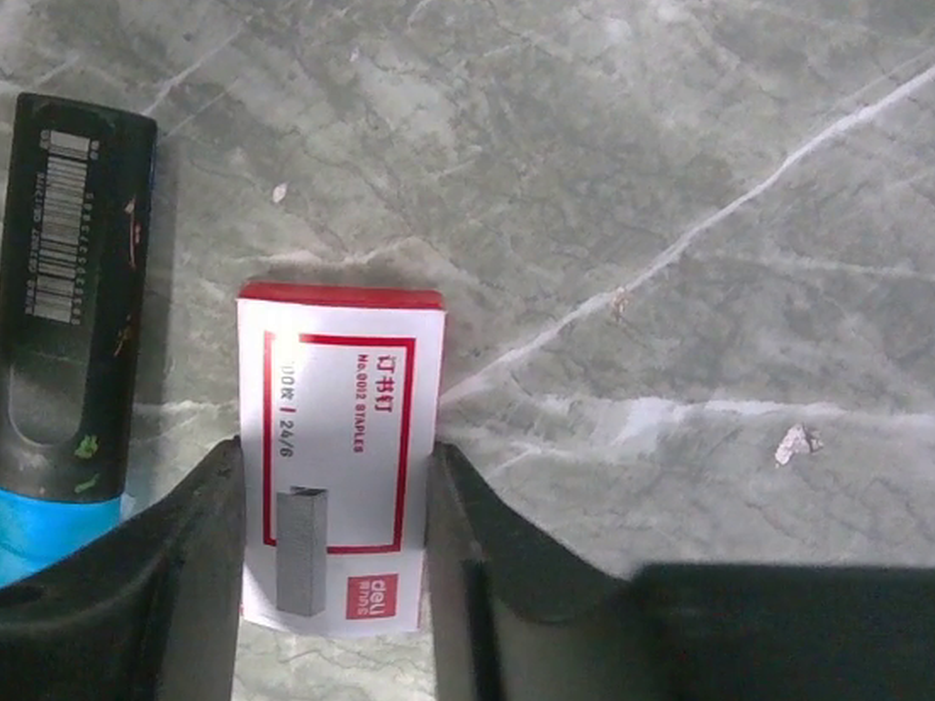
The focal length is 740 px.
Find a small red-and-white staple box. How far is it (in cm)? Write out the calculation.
Pixel: (340, 413)
Endpoints: (320, 635), (342, 287)
Apparent span = √((342 - 320)² + (635 - 287)²) = 349 px
Actual span ≈ 6.8 cm
Distance = focal length · actual span / apparent span = 740 · 6.8 / 349 = 14.4 cm
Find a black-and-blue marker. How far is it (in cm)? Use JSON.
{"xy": [65, 318], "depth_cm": 13.2}
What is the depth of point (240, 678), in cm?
17.3
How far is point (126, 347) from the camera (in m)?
0.137
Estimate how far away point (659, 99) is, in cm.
13.0
